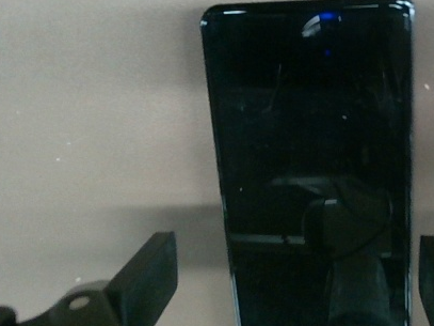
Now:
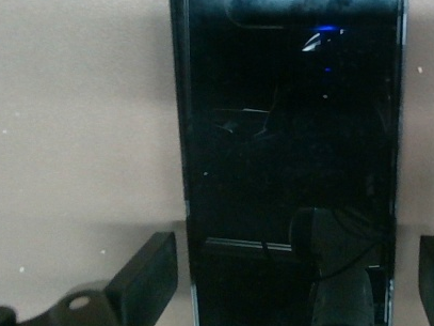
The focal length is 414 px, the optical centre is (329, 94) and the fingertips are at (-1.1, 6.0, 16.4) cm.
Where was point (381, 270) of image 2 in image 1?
[394, 259]
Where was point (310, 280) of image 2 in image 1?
[327, 268]
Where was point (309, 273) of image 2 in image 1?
[325, 263]
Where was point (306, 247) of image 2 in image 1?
[319, 240]
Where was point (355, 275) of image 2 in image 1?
[368, 263]
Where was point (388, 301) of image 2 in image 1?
[405, 286]
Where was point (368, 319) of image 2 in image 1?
[383, 305]
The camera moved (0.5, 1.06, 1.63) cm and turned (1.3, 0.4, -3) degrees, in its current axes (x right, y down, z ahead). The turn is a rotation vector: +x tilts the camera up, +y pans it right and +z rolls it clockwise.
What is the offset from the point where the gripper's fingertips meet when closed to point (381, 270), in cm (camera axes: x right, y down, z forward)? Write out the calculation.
Match in image 1: (394, 259)
Lens distortion: small
With the camera's turn undone = (394, 259) rotated by (-1.3, -0.4, 3) degrees = (383, 273)
Shift in y = 273 - 270 = 3 px, too small to triangulate
Estimated depth ≈ 14.4 cm
Right of the camera = (x - centre x) · depth / focal length = (381 - 329) · 14.4 / 414 = 1.8 cm
Down from the camera = (y - centre y) · depth / focal length = (270 - 94) · 14.4 / 414 = 6.1 cm
Offset = (right, down, depth) - fingertips = (1.8, 6.1, 14.4) - (-1.1, 6.0, 16.4) = (2.9, 0.1, -2.0) cm
Between the fingers? maybe
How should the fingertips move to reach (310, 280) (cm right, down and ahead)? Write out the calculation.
Match in image 1: (327, 268)
Lens distortion: small
With the camera's turn undone = (327, 268) rotated by (-1.3, -0.4, 3) degrees = (315, 279)
Shift in x = 315 - 310 = 5 px, too small to triangulate
Estimated depth ≈ 14.5 cm
Right of the camera = (x - centre x) · depth / focal length = (310 - 329) · 14.5 / 414 = -0.7 cm
Down from the camera = (y - centre y) · depth / focal length = (280 - 94) · 14.5 / 414 = 6.5 cm
Offset = (right, down, depth) - fingertips = (-0.7, 6.5, 14.5) - (-1.1, 6.0, 16.4) = (0.4, 0.5, -1.9) cm
Between the fingers? yes
